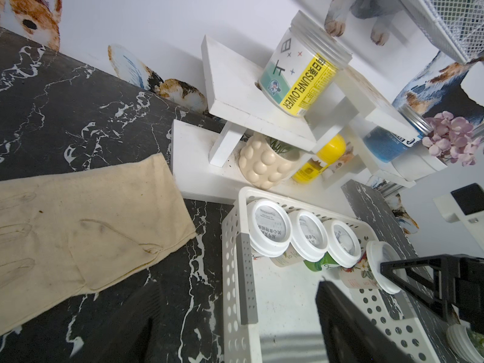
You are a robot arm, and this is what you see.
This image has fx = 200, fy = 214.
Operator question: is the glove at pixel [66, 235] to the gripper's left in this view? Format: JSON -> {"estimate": true}
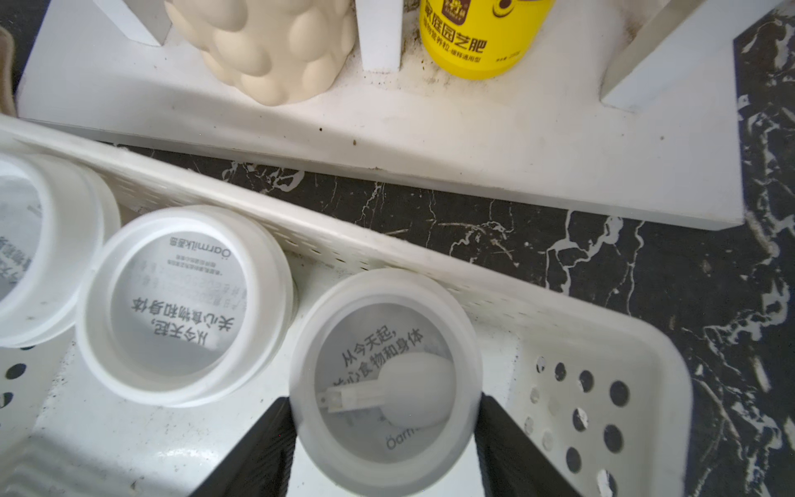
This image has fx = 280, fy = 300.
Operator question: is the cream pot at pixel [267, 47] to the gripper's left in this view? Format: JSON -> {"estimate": true}
